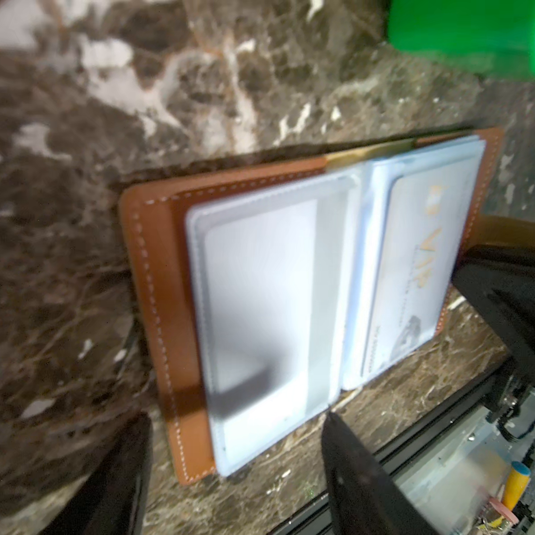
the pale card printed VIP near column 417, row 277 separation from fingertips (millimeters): 98
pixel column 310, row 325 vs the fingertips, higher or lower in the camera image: higher
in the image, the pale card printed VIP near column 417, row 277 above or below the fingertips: above
